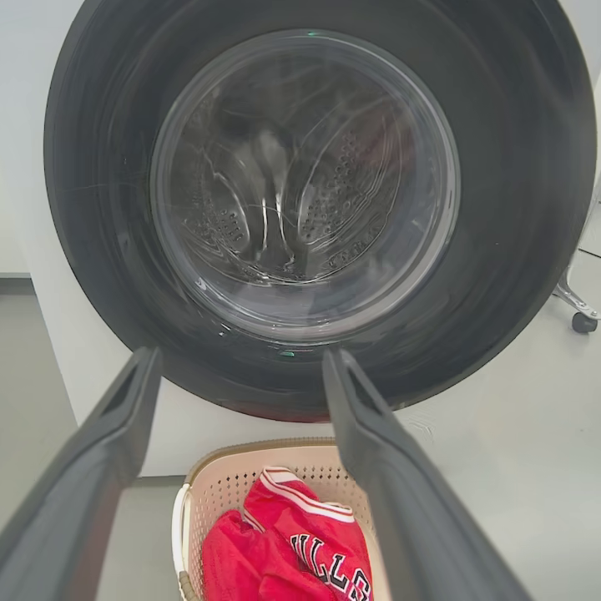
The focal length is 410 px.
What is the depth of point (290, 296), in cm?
48.7
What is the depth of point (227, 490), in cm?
55.4
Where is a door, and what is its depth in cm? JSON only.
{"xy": [99, 208], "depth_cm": 40.1}
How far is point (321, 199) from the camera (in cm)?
44.8
